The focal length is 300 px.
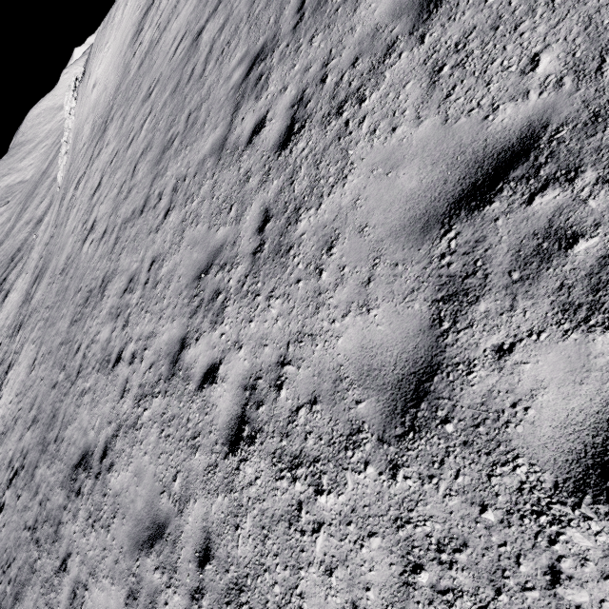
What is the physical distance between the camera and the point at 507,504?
1808mm

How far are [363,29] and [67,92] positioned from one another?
4037 cm

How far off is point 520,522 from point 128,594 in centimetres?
537

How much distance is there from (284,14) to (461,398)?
23.4 ft

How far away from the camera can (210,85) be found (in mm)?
7477

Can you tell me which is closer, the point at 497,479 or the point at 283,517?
the point at 497,479

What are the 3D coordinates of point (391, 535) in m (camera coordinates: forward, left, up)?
(2.19, -0.63, -1.66)

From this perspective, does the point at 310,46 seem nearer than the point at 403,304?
No

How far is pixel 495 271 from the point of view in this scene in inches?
85.2

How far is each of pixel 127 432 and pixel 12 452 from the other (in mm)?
12392

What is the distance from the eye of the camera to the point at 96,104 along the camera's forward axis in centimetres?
2252

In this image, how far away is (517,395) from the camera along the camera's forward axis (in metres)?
1.91

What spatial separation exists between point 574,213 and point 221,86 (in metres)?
7.60

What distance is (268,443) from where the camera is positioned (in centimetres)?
323

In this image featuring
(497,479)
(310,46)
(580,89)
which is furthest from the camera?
(310,46)

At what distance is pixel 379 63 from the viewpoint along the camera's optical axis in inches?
139

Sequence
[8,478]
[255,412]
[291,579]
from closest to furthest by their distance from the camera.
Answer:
1. [291,579]
2. [255,412]
3. [8,478]

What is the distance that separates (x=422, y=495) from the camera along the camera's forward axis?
212 centimetres

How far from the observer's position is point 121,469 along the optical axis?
5.54m

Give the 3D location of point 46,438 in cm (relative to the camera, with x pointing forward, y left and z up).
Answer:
(986, 837, -433)

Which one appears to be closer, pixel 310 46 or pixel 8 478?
pixel 310 46

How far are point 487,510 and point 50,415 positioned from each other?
1296 cm

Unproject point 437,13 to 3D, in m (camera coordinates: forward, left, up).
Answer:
(3.13, -1.36, 2.99)
